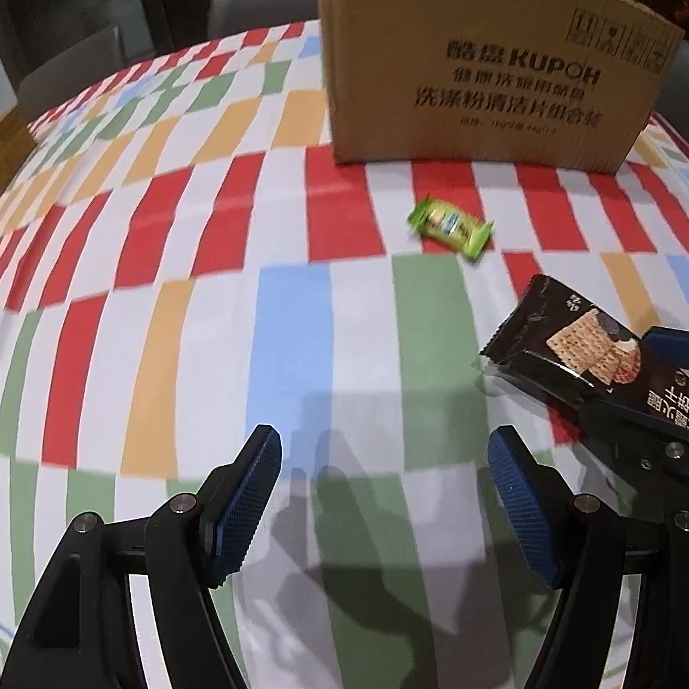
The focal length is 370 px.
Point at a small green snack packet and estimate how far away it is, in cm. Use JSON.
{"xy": [440, 220], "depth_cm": 19.0}
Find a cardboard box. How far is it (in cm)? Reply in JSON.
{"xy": [449, 53], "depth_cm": 15.8}
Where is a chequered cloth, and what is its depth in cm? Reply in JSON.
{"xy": [178, 279], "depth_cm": 18.8}
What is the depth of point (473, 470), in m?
0.145
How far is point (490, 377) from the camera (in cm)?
16.5
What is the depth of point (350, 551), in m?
0.130
